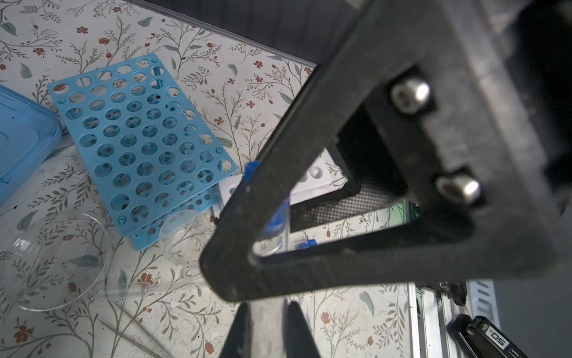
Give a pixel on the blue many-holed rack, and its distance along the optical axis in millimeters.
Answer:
[143, 139], 255 millimeters

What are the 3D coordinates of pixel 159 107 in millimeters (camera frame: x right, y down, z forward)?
(-152, -80, 279)

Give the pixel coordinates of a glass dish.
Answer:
(53, 262)

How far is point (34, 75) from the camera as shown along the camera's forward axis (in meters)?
0.315

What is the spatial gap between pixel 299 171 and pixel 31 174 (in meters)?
0.367

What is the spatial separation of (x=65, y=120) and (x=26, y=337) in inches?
7.85

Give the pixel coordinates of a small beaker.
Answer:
[184,239]

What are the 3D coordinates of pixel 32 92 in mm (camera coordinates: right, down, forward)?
(-349, -111, 305)

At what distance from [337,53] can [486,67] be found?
2.4 cm

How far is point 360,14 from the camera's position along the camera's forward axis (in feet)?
0.150

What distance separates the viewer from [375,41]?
0.147ft

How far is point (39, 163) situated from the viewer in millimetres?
264

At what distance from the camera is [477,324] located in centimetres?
29.9

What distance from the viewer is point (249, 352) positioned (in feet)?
0.248

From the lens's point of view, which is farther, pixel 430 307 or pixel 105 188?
pixel 430 307

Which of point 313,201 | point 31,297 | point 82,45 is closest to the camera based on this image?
point 313,201

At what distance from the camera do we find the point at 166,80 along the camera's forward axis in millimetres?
300

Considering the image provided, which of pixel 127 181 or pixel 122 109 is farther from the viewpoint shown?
pixel 122 109

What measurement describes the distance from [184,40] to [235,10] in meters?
0.143

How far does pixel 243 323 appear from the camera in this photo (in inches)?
3.14
